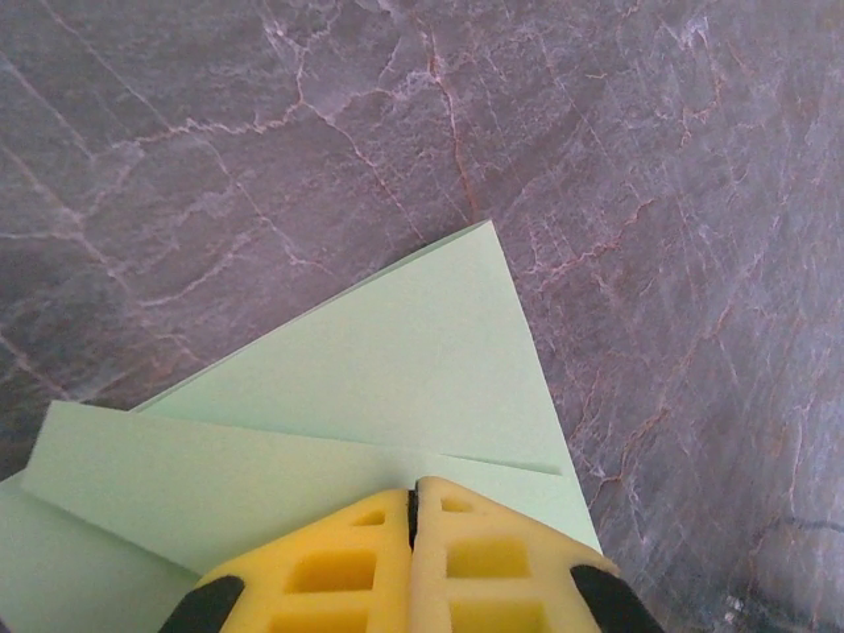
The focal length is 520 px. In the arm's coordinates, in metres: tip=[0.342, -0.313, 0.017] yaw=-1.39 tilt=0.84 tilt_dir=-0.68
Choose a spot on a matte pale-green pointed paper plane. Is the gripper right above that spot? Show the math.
Matte pale-green pointed paper plane: pixel (397, 383)
Going straight down, the gripper lands at: (408, 504)
Error right in the picture: about -0.003 m
Error up in the picture: about 0.023 m
Picture right, in the arm's axes = (cos(yaw), sin(yaw)) = (cos(-1.39), sin(-1.39)) = (0.180, -0.984)
Picture up, in the arm's axes = (-sin(yaw), cos(yaw)) = (0.984, 0.180)
Move = error right * picture right + error up * picture up = -0.003 * (0.180, -0.984) + 0.023 * (0.984, 0.180) = (0.022, 0.007) m
New position = tip + move = (0.342, -0.313) + (0.022, 0.007) = (0.364, -0.306) m
Distance to move = sqrt(0.022^2 + 0.007^2) = 0.023 m
Lined up (within 0.02 m)? 0.023 >= 0.02, so no
